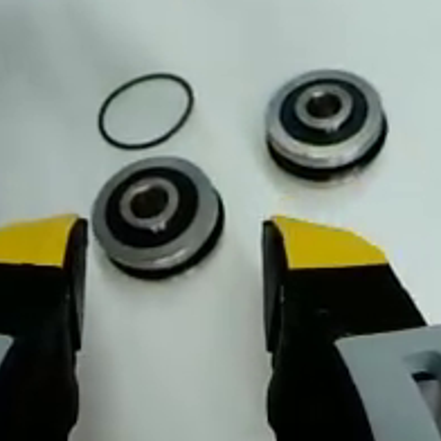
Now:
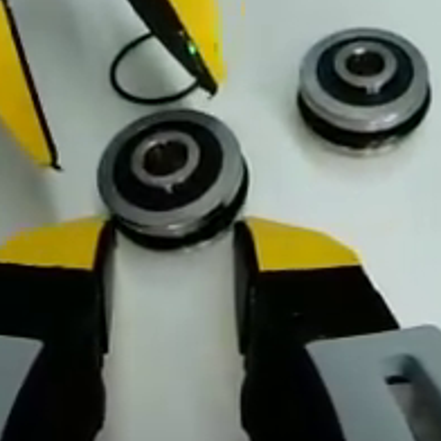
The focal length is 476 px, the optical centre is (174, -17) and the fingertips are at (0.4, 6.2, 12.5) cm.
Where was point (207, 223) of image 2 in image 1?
[190, 256]
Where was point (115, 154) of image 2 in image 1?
[106, 199]
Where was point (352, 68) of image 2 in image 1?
[312, 111]
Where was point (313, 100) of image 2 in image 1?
[279, 143]
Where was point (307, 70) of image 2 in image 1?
[271, 116]
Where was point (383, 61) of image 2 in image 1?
[340, 102]
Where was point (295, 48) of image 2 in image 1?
[262, 91]
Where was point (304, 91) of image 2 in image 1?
[270, 135]
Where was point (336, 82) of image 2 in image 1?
[298, 125]
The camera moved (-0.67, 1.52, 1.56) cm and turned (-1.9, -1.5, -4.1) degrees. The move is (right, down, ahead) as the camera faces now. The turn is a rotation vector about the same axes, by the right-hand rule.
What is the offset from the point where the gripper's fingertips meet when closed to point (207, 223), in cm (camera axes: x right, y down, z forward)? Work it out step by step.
Same point in image 1: (190, 256)
Lens distortion: too large to triangulate
Depth ≈ 11.3 cm
Right of the camera ≈ 0.8 cm
Down from the camera ≈ 6.2 cm
From the fingertips = (right, down, depth) - fingertips = (0.8, 6.2, 11.3) - (0.4, 6.2, 12.5) = (0.4, 0.0, -1.2) cm
Between the fingers? yes
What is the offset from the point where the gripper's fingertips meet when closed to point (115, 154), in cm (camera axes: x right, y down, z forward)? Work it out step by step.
Same point in image 1: (106, 199)
Lens distortion: too large to triangulate
Depth ≈ 13.3 cm
Right of the camera ≈ -1.7 cm
Down from the camera ≈ 5.0 cm
From the fingertips = (right, down, depth) - fingertips = (-1.7, 5.0, 13.3) - (0.4, 6.2, 12.5) = (-2.1, -1.2, 0.8) cm
Between the fingers? maybe
